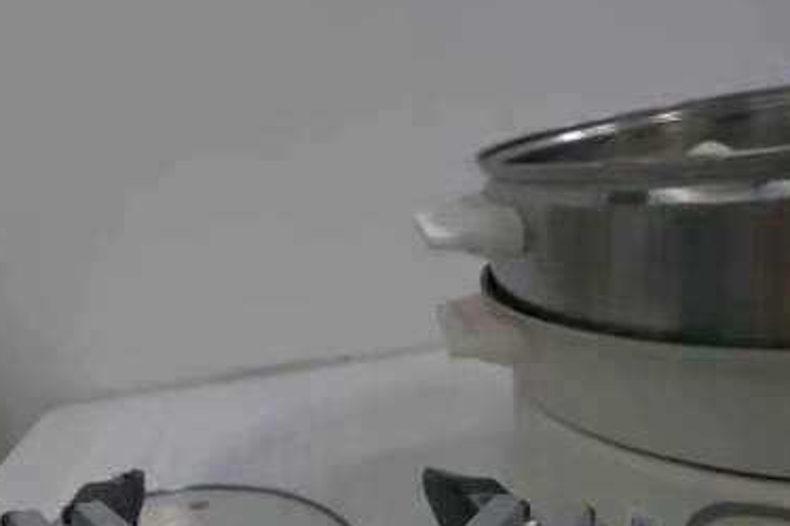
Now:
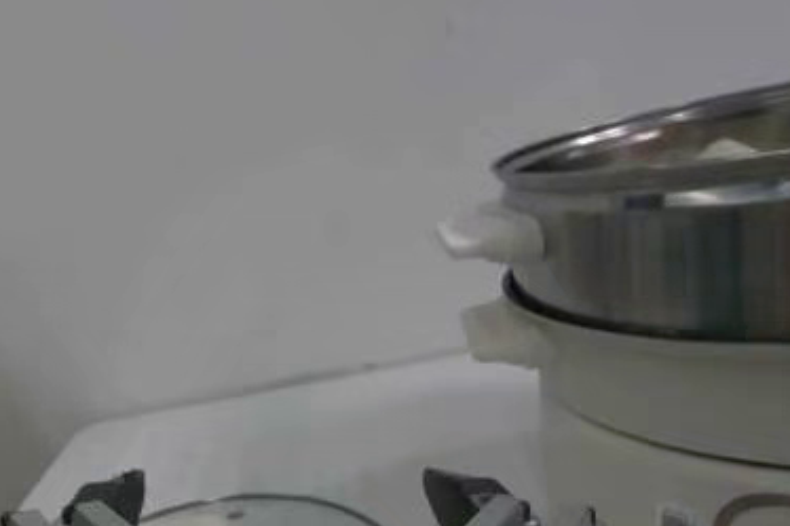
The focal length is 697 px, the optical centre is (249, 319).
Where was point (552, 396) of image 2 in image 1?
[525, 395]
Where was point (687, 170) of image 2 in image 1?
[673, 165]
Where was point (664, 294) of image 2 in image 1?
[644, 294]
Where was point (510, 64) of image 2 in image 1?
[497, 57]
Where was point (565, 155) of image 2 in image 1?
[551, 149]
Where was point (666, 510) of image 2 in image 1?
[635, 516]
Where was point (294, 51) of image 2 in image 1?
[279, 33]
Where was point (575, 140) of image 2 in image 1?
[561, 136]
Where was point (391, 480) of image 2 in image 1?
[362, 475]
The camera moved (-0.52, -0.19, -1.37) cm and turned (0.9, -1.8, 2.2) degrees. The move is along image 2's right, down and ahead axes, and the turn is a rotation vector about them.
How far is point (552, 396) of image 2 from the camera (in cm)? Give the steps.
In image 1: (525, 395)
Lens distortion: small
Corrected for the turn = (525, 395) rotated by (-0.9, 1.8, -2.2) degrees = (554, 396)
Disparity in x = 554 − 552 = 2 px, too small to triangulate
Estimated depth ≈ 38.5 cm
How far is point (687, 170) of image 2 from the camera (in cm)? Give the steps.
In image 1: (673, 165)
Lens distortion: small
Corrected for the turn = (673, 165) rotated by (-0.9, 1.8, -2.2) degrees = (696, 157)
Disparity in y = 157 − 170 = -13 px
Pixels from centre = 157 − 319 = -162 px
Depth = (focal length × move down − pixels from centre × move ahead) / disparity = (697 × (-0.19) − (-162) × (-1.37)) / (-13) = (-132.43 − 221.94) / (-13) = -354.37 / (-13) = 27.3 cm
